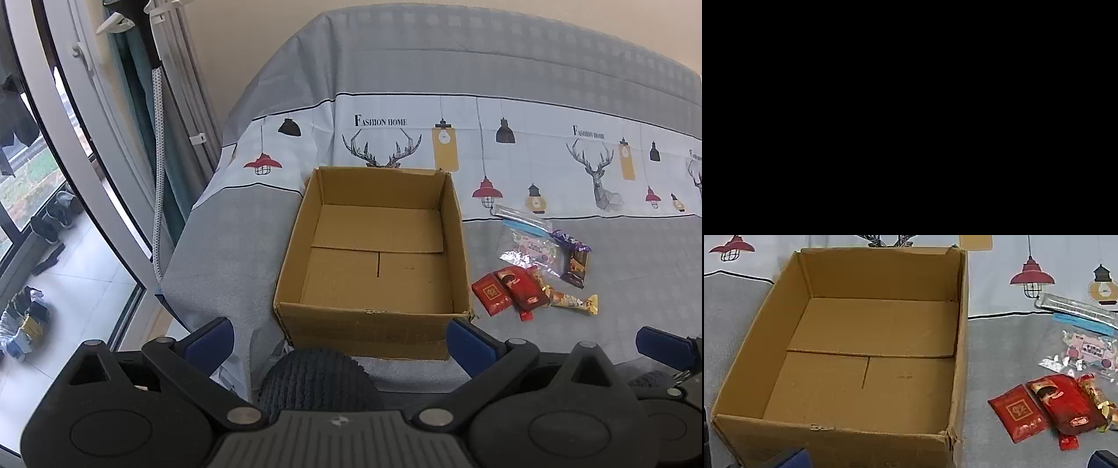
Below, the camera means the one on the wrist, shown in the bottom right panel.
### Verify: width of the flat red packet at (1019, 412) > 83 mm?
No

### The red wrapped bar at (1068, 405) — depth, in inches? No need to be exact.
Roughly 22 in.

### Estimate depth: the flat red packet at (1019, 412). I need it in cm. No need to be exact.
Roughly 57 cm from the viewpoint.

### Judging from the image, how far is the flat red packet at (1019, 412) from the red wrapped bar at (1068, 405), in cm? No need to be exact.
Around 7 cm.

